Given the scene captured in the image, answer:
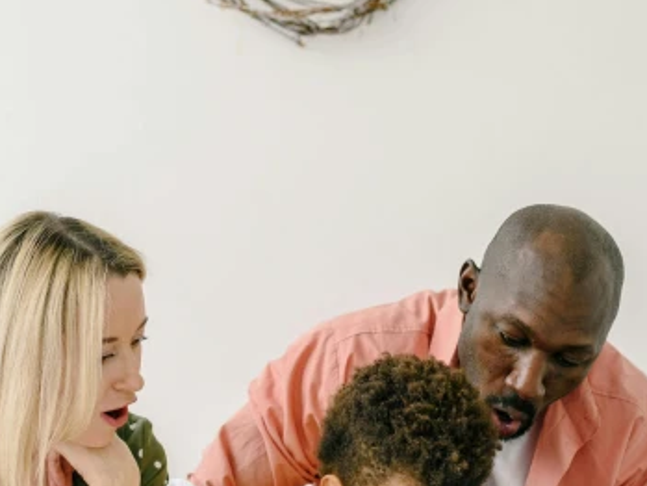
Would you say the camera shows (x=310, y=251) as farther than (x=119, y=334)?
Yes

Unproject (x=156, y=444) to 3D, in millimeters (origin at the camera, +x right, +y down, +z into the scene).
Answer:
(-208, 251, 1644)

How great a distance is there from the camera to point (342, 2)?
2.24 m

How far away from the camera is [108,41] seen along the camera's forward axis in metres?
2.20

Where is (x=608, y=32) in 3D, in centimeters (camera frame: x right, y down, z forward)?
(49, -36, 233)

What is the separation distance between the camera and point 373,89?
2268mm

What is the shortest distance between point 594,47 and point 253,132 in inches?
24.0

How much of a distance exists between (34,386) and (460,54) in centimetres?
114

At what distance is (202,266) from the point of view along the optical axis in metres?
2.24

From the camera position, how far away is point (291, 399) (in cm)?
179

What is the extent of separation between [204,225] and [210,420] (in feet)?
1.08

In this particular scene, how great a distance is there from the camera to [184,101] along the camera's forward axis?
2.22 metres

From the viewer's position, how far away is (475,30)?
2294mm

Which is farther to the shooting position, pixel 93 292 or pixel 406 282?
pixel 406 282

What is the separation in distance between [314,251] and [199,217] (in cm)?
20

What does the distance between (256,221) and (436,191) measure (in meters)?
0.31

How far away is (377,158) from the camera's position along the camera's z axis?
2.27 metres

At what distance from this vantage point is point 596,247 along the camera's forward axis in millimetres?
1662

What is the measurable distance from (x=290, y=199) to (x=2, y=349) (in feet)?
2.98

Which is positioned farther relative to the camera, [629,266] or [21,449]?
[629,266]

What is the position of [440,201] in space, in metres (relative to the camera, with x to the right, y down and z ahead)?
(0.20, -0.07, 2.29)
